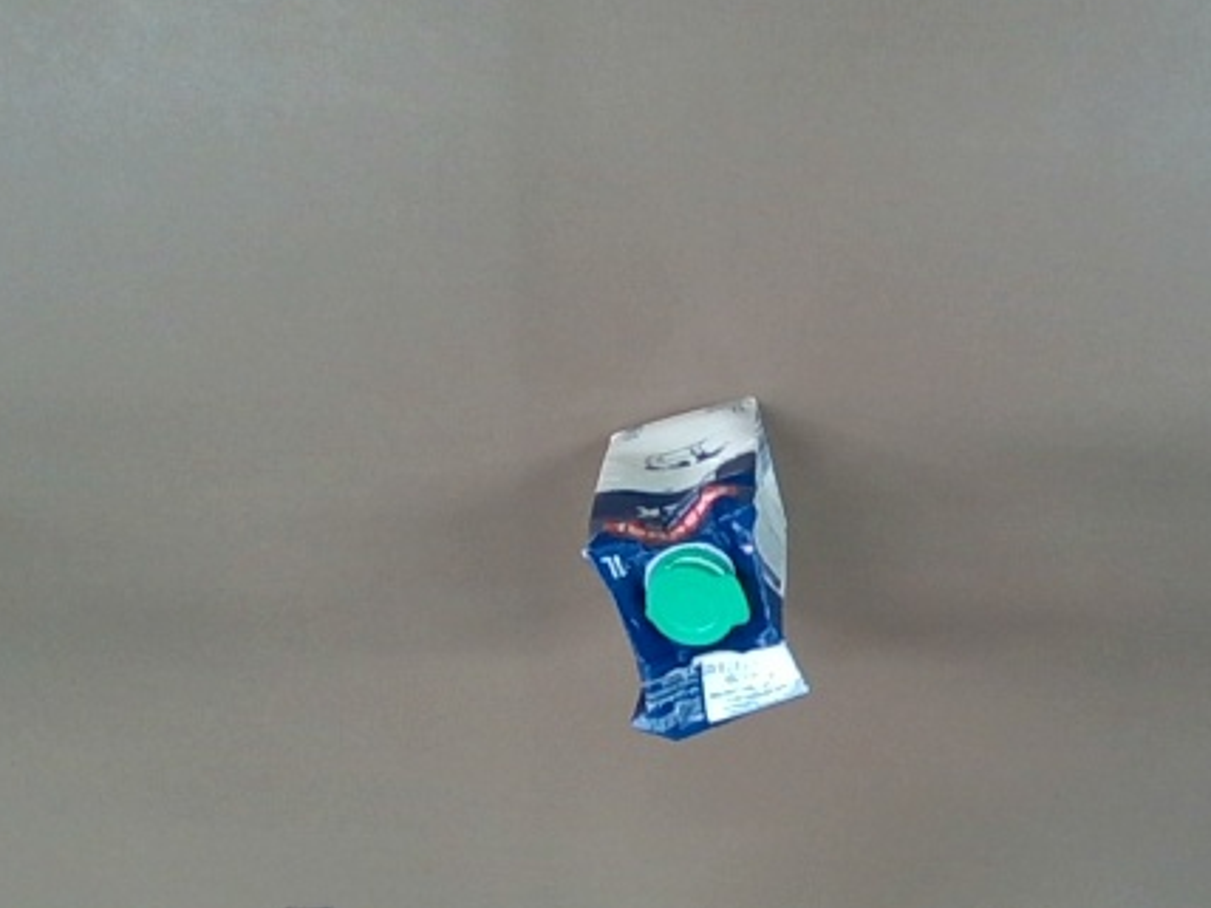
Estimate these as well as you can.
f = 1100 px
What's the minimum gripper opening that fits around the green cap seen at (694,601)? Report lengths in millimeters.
Around 32 mm.
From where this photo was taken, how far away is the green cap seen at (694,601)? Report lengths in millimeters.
Around 363 mm.
